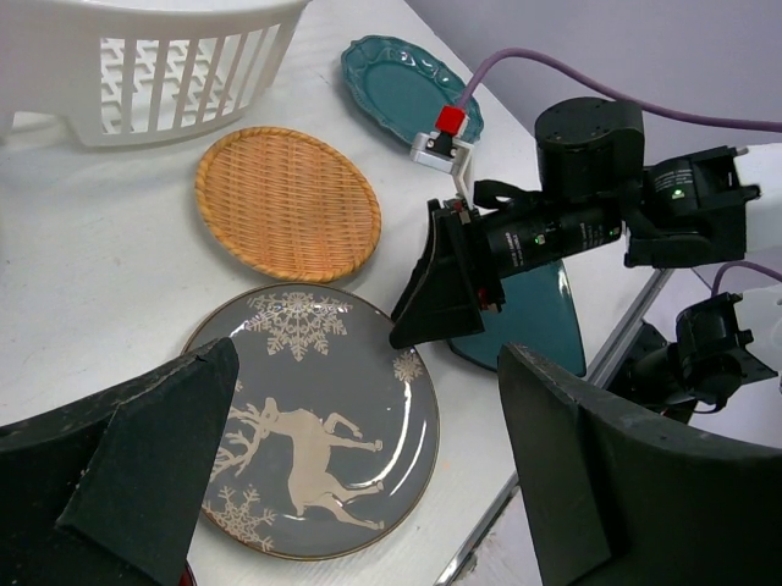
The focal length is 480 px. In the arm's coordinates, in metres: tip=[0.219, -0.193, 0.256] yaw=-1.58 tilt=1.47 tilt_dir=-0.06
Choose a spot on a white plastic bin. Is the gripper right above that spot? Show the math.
White plastic bin: at (139, 72)
Where the gripper would land: (229, 490)
Offset right in the image ~ -0.128 m
Offset up in the image ~ 0.264 m
Image right, in the arm's axes = (cos(yaw), sin(yaw)) = (cos(-1.58), sin(-1.58)) = (-0.009, -1.000)
Image up, in the arm's axes = (-sin(yaw), cos(yaw)) = (1.000, -0.009)
Move = offset right * image right + offset up * image up = -0.128 * (-0.009, -1.000) + 0.264 * (1.000, -0.009) = (0.265, 0.126) m
Target = tip + move = (0.219, -0.193) + (0.265, 0.126) = (0.484, -0.067) m
Length of the move = sqrt(0.265**2 + 0.126**2) = 0.293 m
Lined up (within 0.02 m)? 0.293 >= 0.02, so no
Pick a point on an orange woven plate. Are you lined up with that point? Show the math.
Orange woven plate: at (291, 208)
Where the gripper would land: (229, 490)
Offset right in the image ~ 0.014 m
Offset up in the image ~ 0.258 m
Image right, in the arm's axes = (cos(yaw), sin(yaw)) = (cos(-1.58), sin(-1.58)) = (-0.009, -1.000)
Image up, in the arm's axes = (-sin(yaw), cos(yaw)) = (1.000, -0.009)
Move = offset right * image right + offset up * image up = 0.014 * (-0.009, -1.000) + 0.258 * (1.000, -0.009) = (0.258, -0.016) m
Target = tip + move = (0.219, -0.193) + (0.258, -0.016) = (0.477, -0.209) m
Length of the move = sqrt(0.258**2 + (-0.016)**2) = 0.258 m
Lined up (within 0.02 m)? 0.258 >= 0.02, so no
